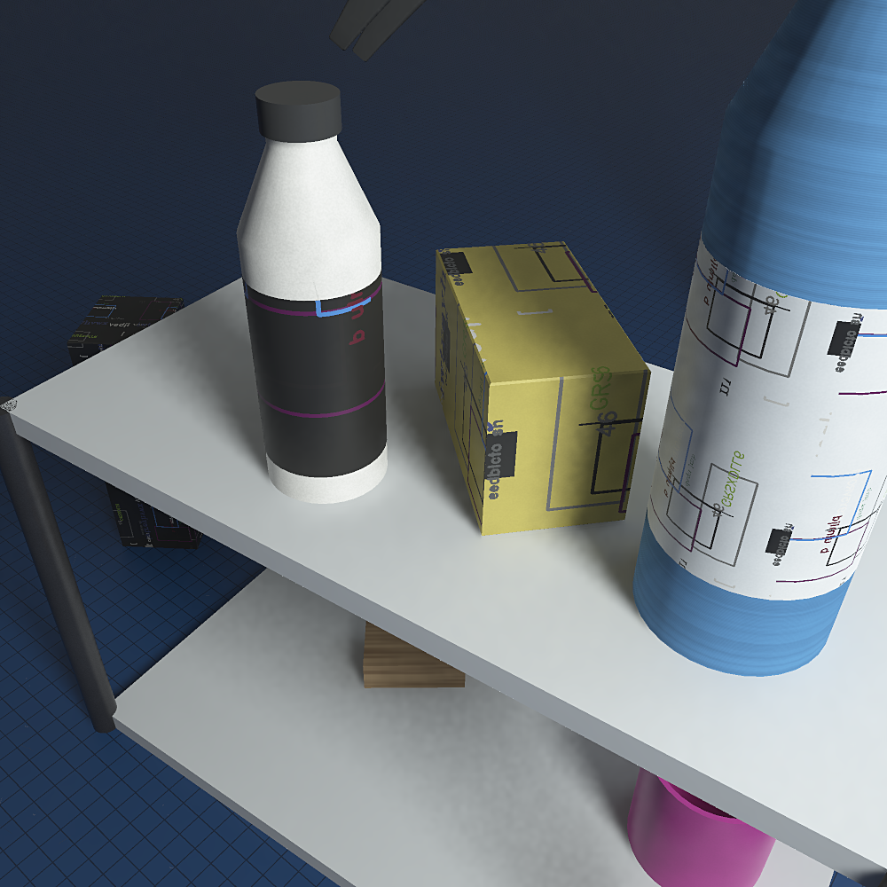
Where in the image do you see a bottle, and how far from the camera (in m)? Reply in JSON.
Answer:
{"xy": [314, 302], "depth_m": 0.340}

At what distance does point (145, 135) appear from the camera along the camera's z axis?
1.58m

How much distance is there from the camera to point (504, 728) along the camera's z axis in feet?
1.96

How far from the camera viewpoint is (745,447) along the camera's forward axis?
27.3 centimetres

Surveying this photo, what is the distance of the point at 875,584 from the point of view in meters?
0.36

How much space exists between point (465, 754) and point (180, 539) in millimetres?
307

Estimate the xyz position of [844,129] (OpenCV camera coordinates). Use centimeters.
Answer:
(9.7, -7.6, 21.7)

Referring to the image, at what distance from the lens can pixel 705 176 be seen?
1451 millimetres

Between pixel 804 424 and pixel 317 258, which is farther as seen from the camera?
pixel 317 258

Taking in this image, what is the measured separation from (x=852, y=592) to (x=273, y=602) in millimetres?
441

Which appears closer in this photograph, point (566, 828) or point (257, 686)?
point (566, 828)

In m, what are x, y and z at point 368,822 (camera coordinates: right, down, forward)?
(-0.045, 0.229, 0.544)

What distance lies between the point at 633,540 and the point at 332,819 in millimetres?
288

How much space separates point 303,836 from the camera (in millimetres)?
536

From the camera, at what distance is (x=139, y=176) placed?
4.658 ft

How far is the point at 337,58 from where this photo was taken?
2.00 m

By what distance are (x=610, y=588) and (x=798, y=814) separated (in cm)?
10.7

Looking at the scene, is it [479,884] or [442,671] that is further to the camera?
[442,671]
